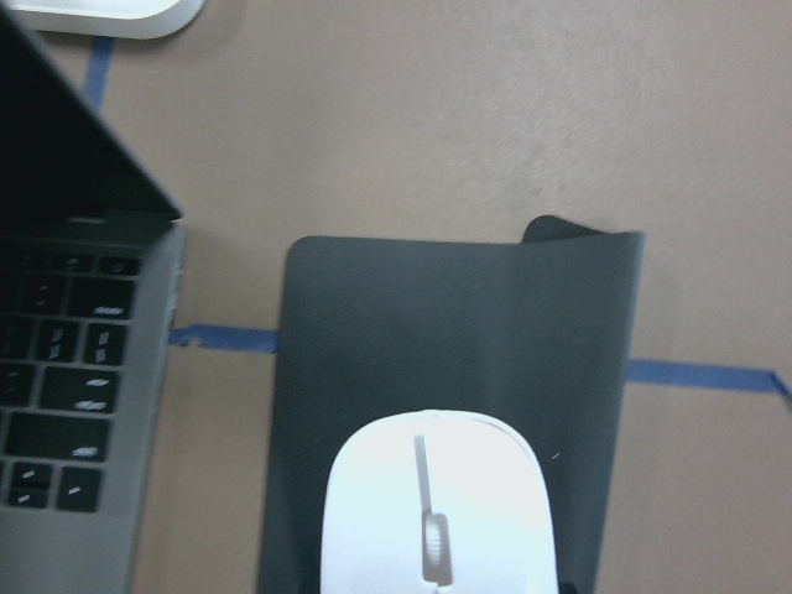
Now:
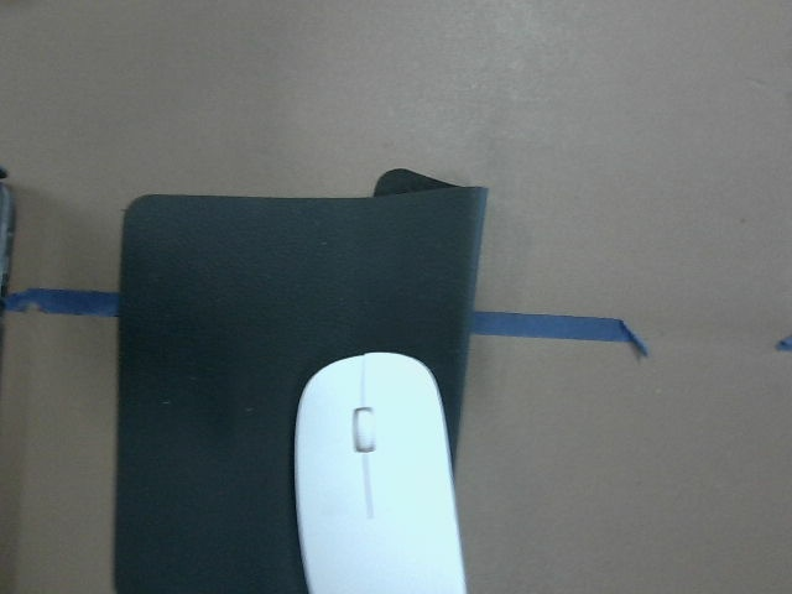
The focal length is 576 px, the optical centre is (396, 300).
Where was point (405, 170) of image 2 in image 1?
[553, 216]
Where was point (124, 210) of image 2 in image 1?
[285, 250]
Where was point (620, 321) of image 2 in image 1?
[771, 372]
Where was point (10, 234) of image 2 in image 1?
[180, 272]
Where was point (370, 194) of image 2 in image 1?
[519, 241]
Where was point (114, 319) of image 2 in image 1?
[271, 357]
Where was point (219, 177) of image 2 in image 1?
[374, 221]
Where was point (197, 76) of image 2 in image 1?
[353, 123]
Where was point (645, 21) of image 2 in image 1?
[788, 74]
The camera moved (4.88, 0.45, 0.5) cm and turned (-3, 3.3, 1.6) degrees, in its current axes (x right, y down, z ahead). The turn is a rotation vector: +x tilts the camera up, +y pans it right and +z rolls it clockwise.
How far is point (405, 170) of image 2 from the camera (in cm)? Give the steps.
Same point in image 1: (553, 216)
Lens distortion: small
Corrected for the turn = (553, 216) rotated by (3, -3.3, -1.6) degrees = (516, 182)
Shift in x = 516 − 405 = 111 px
Pixels from centre = 516 − 396 = 120 px
Depth = (focal length × move right − pixels from centre × move ahead) / shift = (576 × 4.88 − 120 × 0.5) / 111 = (2810.88 − 60) / 111 = 2750.88 / 111 = 24.8 cm
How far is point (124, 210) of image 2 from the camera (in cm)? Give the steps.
Same point in image 1: (285, 250)
Lens distortion: small
Corrected for the turn = (285, 250) rotated by (3, -3.3, -1.6) degrees = (248, 222)
Shift in x = 248 − 124 = 124 px
Pixels from centre = 248 − 396 = -148 px
Depth = (focal length × move right − pixels from centre × move ahead) / shift = (576 × 4.88 − (-148) × 0.5) / 124 = (2810.88 − (-74)) / 124 = 2884.88 / 124 = 23.3 cm
